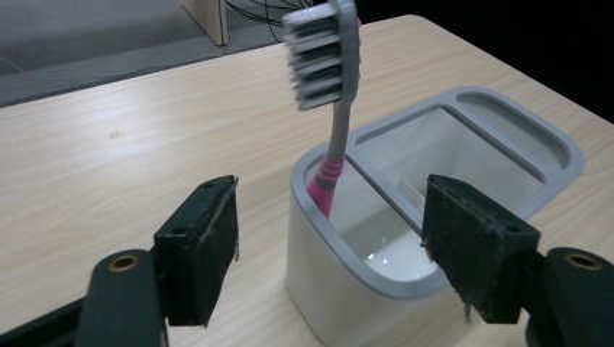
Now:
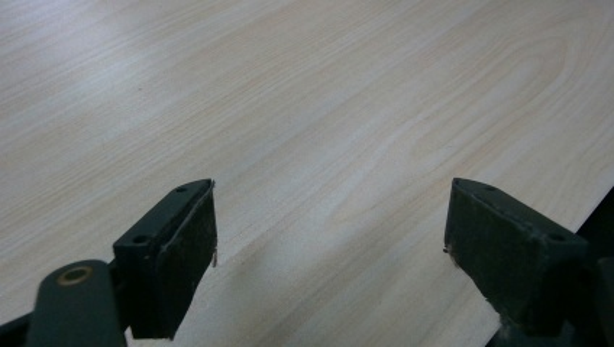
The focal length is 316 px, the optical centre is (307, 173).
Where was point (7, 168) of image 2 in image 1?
out of view
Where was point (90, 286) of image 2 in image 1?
on the gripper
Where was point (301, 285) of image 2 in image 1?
out of view
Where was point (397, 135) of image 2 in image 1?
out of view
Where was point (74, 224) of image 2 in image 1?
out of view
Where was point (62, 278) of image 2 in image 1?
on the gripper
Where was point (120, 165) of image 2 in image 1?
out of view
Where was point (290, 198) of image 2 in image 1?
out of view
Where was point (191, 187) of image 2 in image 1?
on the gripper
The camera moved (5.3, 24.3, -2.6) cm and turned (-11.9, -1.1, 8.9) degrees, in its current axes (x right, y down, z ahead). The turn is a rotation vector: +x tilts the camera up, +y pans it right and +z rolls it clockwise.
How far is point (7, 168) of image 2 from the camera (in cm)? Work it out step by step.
Match in image 1: out of view, so can't triangulate
Depth by eye ≈ 13.8 cm
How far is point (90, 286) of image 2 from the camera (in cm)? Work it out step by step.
Match in image 1: it moves with the camera, so can't triangulate
Depth by eye ≈ 5.7 cm
